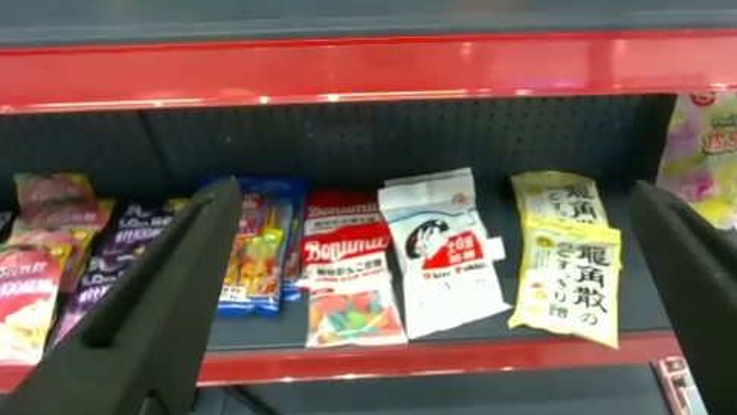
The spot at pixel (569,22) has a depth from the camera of 12.7 inches.
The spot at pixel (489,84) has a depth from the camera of 13.0 inches.
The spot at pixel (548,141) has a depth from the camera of 30.1 inches.
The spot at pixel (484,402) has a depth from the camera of 37.5 inches.
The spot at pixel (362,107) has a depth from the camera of 28.7 inches.
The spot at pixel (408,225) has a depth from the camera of 27.1 inches.
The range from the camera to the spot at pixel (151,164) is 31.2 inches.
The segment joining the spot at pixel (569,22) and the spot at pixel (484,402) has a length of 31.8 inches.
